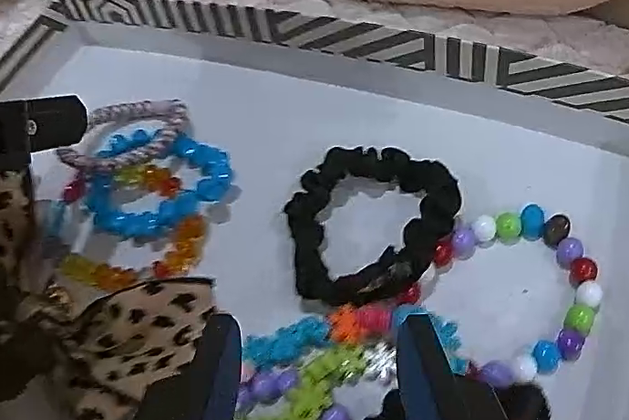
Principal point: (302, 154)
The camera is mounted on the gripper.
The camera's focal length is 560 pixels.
Q: camera frame is x forward, y right, z down. where is the black scrunchie, in millimeters?
A: (175, 28, 25)
